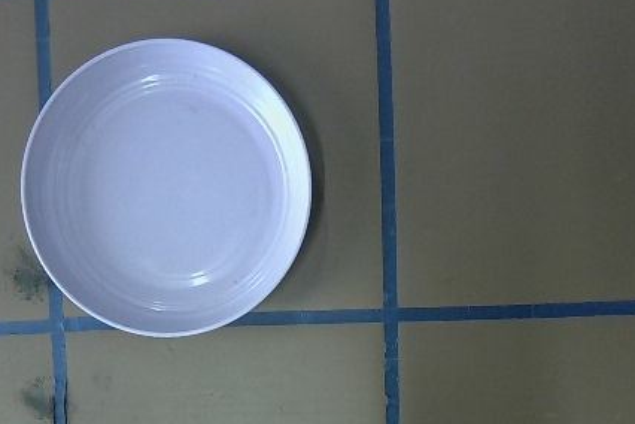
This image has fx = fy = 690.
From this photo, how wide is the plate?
199 mm
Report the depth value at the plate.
486 mm
